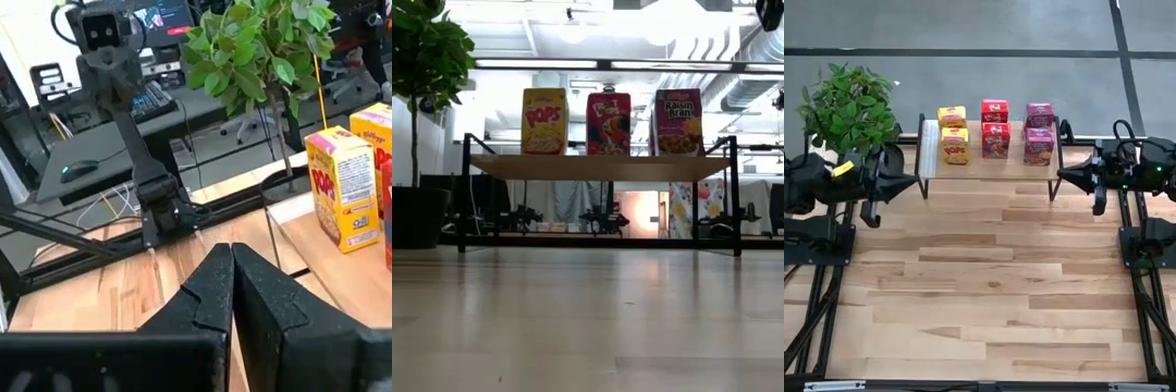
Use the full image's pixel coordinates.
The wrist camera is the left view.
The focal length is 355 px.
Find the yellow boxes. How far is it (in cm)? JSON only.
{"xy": [345, 186], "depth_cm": 35.3}
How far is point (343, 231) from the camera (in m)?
0.38
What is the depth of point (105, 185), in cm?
108.5
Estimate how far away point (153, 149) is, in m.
1.11
